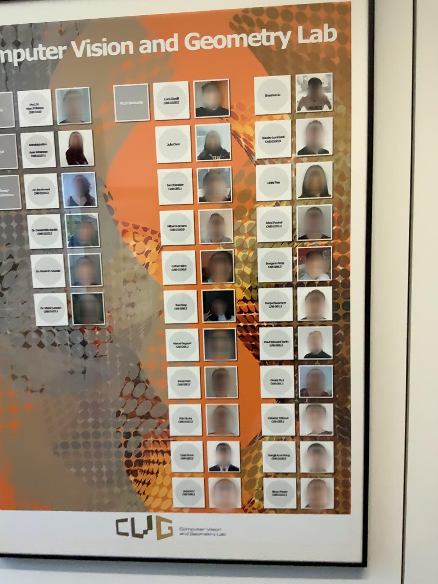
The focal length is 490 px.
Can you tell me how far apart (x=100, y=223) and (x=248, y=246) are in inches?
13.1

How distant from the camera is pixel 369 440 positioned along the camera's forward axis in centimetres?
112

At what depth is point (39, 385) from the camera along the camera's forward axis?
1.14m

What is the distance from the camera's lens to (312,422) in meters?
1.10

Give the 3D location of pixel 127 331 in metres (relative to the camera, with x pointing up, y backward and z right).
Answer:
(-0.10, -1.10, -0.20)

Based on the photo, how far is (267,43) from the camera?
1.00 m

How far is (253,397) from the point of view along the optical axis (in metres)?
1.10

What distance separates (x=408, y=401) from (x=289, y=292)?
37cm

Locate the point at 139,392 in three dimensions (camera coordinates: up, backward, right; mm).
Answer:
(-246, -1119, -181)

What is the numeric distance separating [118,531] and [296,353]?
0.61m

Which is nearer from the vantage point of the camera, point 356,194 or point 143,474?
point 356,194

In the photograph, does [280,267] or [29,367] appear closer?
[280,267]

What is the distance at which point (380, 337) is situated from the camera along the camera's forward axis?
1.09 metres

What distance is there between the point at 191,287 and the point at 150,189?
0.76ft

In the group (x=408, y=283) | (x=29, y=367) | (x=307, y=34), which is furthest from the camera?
(x=29, y=367)

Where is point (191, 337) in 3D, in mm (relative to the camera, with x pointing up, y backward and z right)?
(-117, -1095, -59)

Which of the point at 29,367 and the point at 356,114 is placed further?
the point at 29,367

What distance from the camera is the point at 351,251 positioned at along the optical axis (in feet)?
3.43

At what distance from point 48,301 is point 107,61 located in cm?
54

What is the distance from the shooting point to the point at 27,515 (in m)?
1.18

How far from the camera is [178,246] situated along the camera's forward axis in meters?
1.07

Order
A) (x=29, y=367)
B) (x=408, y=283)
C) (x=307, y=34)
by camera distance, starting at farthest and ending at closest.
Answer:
1. (x=29, y=367)
2. (x=408, y=283)
3. (x=307, y=34)

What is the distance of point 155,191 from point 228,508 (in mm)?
749
